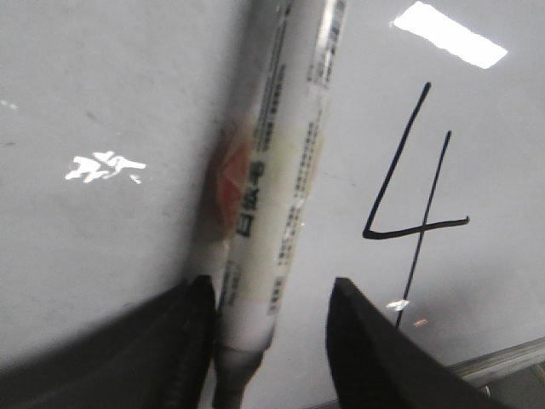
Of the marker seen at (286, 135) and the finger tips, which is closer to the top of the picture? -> The marker seen at (286, 135)
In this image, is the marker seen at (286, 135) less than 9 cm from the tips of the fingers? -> Yes
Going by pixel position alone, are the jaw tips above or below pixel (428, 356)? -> Above
